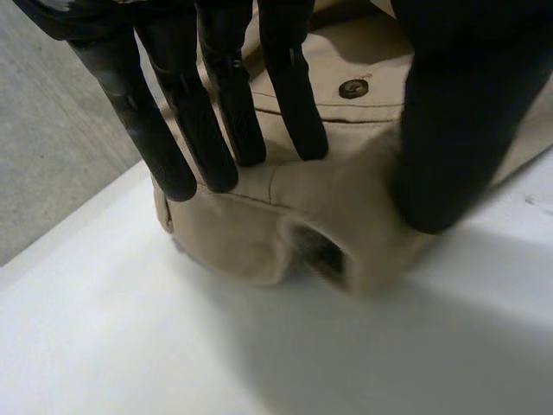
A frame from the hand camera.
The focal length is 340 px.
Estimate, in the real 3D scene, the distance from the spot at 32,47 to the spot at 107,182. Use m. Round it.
0.21
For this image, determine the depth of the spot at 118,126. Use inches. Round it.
21
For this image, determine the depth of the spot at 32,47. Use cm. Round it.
47
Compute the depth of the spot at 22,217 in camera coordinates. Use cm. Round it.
49
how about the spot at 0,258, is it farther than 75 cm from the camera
no
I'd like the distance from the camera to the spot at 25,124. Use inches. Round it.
19
